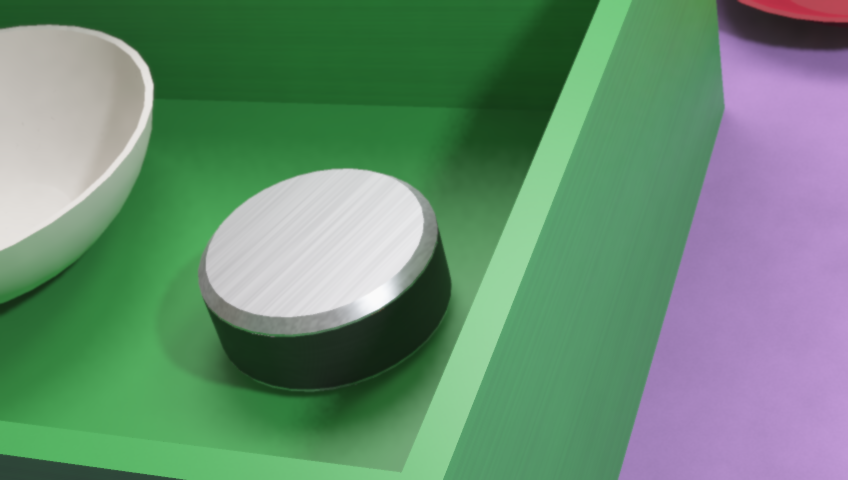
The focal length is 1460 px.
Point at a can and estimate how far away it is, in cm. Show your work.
Pixel: (326, 279)
Edge pixels: (208, 309), (443, 251)
Apparent size = √((443 − 208)² + (309 − 251)²) = 242 px
Physical size ≈ 8.2 cm
Depth = focal length × physical size ÷ apparent size = 1460 × 8.2 ÷ 242 = 49.5 cm
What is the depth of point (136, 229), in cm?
58.8
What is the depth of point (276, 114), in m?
0.63
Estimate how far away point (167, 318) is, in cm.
54.2
